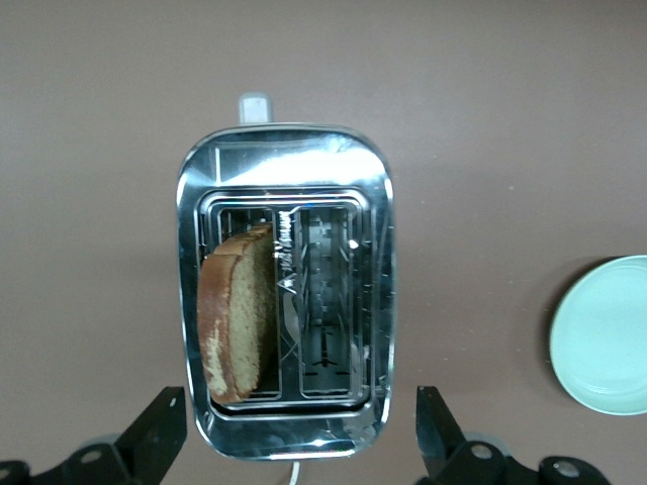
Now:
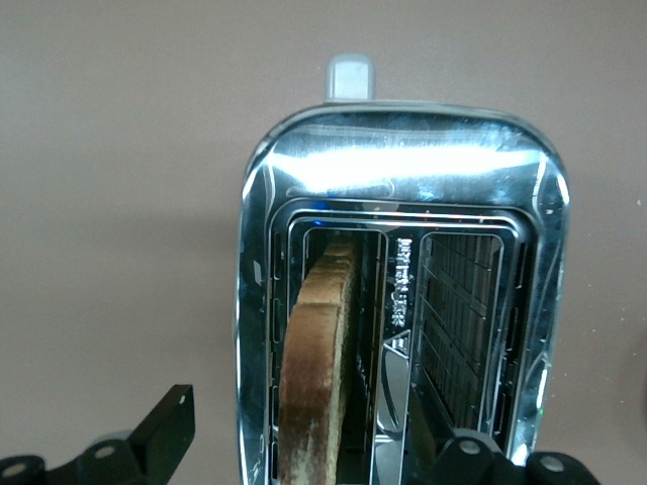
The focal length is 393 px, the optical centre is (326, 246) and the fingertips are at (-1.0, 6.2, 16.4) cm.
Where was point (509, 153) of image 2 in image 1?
[345, 151]
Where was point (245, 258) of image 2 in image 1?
[181, 231]
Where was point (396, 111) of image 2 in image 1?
[270, 130]
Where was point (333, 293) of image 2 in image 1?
[237, 249]
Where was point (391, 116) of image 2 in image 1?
[267, 133]
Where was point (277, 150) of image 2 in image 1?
[197, 159]
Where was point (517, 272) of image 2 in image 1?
[362, 229]
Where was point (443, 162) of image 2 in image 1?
[303, 160]
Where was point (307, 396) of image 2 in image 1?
[213, 303]
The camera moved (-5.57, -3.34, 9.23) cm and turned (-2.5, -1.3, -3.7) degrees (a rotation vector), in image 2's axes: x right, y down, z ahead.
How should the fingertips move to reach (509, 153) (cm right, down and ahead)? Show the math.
Match in image 1: (345, 151)
Lens distortion: small
With the camera's turn undone = (345, 151) rotated by (2.5, 1.3, 3.7) degrees = (361, 134)
Parallax in x = 361 − 509 = -148 px
Pixels from centre = 361 − 326 = 35 px
Depth = (focal length × move right − pixels from centre × move ahead) / parallax = (393 × (-5.57) − 35 × 9.23) / (-148) = (-2189.01 − 323.05) / (-148) = -2512.06 / (-148) = 17.0 cm
Right of the camera = (x − centre x) × depth / focal length = (509 − 326) × 17.0 / 393 = 7.9 cm
Down from the camera = (y − centre y) × depth / focal length = (153 − 246) × 17.0 / 393 = -4.0 cm
Offset = (right, down, depth) − fingertips = (7.9, -4.0, 17.0) − (-1.0, 6.2, 16.4) = (8.9, -10.2, 0.6) cm
Between the fingers? no
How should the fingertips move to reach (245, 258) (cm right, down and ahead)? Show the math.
Match in image 1: (181, 231)
Lens distortion: small
With the camera's turn undone = (181, 231) rotated by (2.5, 1.3, 3.7) degrees = (192, 205)
Parallax in x = 192 − 245 = -53 px
Pixels from centre = 192 − 326 = -134 px
Depth = (focal length × move right − pixels from centre × move ahead) / parallax = (393 × (-5.57) − (-134) × 9.23) / (-53) = (-2189.01 − (-1236.82)) / (-53) = -952.19 / (-53) = 18.0 cm
Right of the camera = (x − centre x) × depth / focal length = (245 − 326) × 18.0 / 393 = -3.7 cm
Down from the camera = (y − centre y) × depth / focal length = (258 − 246) × 18.0 / 393 = 0.5 cm
Offset = (right, down, depth) − fingertips = (-3.7, 0.5, 18.0) − (-1.0, 6.2, 16.4) = (-2.7, -5.7, 1.6) cm
Between the fingers? no
